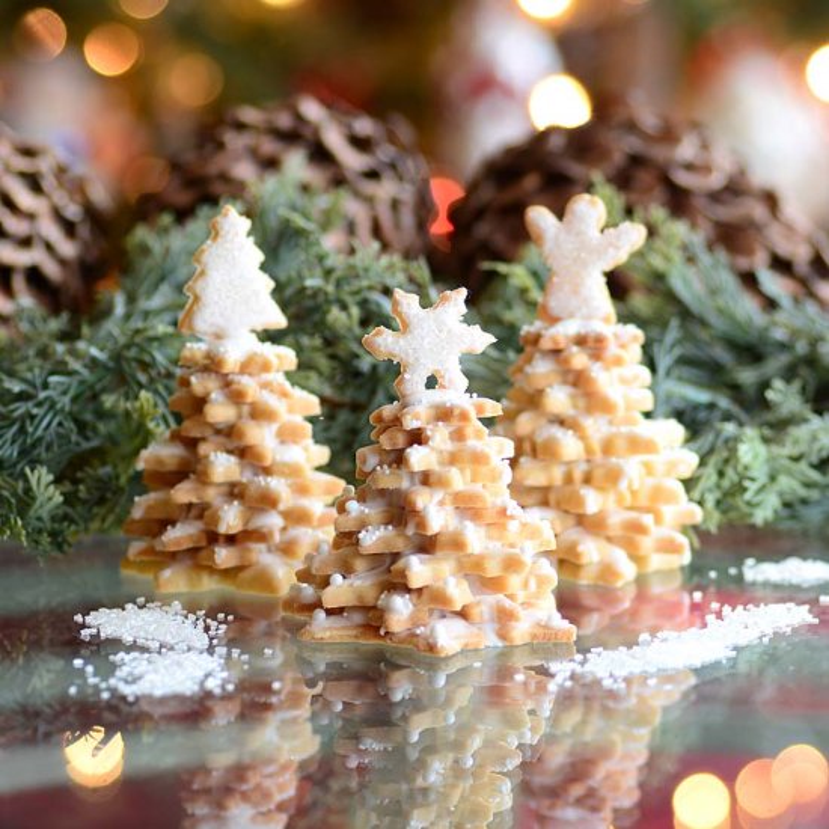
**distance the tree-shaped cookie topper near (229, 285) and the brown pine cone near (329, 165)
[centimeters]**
approx. 17.6 centimeters

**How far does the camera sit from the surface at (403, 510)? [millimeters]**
approx. 519 millimeters

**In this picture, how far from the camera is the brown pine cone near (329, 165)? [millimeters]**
approx. 731 millimeters

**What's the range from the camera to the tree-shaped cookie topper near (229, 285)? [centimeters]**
approx. 56.3 centimeters

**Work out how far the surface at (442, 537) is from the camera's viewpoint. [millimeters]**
approx. 510 millimeters

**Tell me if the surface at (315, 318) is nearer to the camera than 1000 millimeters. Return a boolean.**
true

